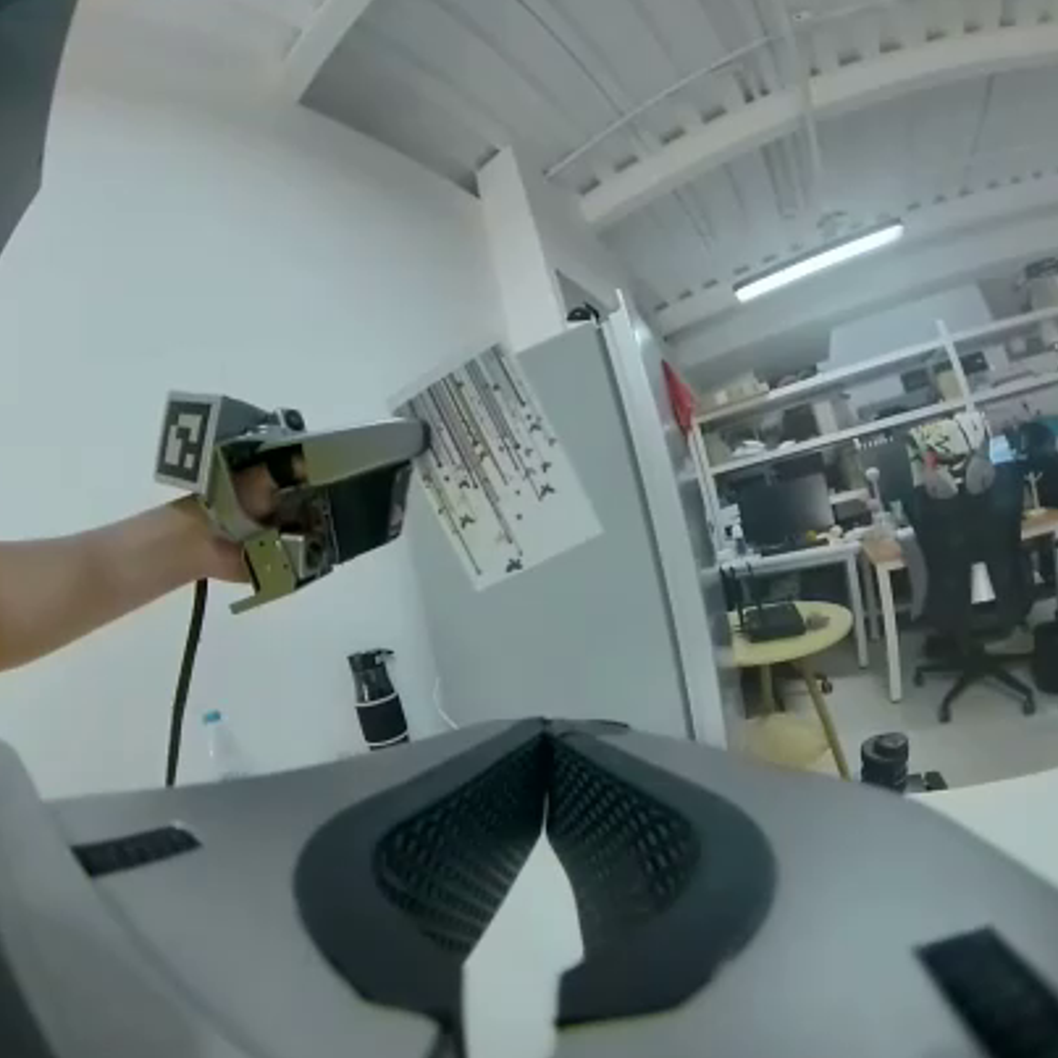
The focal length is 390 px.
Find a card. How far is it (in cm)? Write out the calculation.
Pixel: (494, 471)
Edges: (444, 374), (541, 560)
Apparent span = sqrt((541 - 444)^2 + (560 - 374)^2) = 210 px
Physical span ≈ 13.0 cm
Distance = focal length * physical span / apparent span = 390 * 13.0 / 210 = 24.1 cm
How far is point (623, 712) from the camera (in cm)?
62.0
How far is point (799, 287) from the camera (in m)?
2.86
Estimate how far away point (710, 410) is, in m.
2.98
